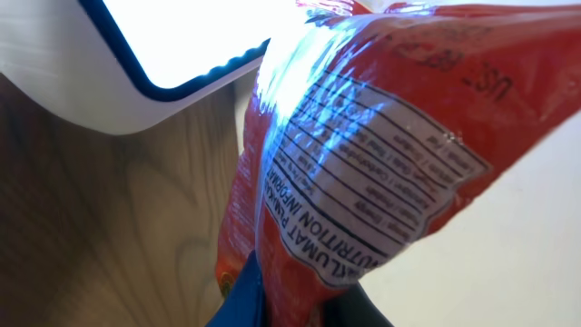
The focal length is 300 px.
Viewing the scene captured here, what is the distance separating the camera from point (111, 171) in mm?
190

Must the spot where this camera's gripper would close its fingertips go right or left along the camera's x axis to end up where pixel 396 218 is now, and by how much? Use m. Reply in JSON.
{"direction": "right", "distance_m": 0.022}

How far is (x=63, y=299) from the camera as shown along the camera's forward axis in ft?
0.652

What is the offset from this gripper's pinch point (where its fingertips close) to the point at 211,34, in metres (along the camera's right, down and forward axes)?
(-0.031, -0.086, 0.024)

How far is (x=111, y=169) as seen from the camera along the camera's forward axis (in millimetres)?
189

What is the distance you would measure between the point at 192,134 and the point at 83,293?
0.461 ft

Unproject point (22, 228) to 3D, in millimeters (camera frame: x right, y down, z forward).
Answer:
(-143, 36, 157)

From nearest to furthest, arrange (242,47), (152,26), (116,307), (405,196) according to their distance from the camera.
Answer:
(405,196) < (152,26) < (242,47) < (116,307)

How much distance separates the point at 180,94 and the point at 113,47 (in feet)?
0.104

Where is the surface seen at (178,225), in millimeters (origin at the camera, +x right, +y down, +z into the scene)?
(-102, 59, 274)

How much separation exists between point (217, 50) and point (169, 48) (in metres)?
0.022

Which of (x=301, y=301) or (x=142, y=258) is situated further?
(x=142, y=258)

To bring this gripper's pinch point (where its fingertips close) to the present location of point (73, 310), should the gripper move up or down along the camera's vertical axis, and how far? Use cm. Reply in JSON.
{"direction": "down", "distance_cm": 7.2}

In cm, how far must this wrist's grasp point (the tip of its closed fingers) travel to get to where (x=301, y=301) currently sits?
3.4

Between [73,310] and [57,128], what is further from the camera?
[73,310]

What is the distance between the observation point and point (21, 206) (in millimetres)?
153

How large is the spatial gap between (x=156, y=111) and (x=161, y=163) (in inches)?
4.54

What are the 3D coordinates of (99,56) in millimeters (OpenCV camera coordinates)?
(-60, -34, 93)

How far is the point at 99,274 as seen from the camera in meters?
0.217

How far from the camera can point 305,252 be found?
0.062 meters

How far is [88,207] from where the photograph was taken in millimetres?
186

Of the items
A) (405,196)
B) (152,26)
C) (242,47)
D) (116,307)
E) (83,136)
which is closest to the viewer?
(405,196)

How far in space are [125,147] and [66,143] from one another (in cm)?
3.6

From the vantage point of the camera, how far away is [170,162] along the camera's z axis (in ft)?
0.759

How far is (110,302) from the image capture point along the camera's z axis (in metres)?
0.238

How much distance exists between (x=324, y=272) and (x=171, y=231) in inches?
9.45

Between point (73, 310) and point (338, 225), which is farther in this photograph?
point (73, 310)
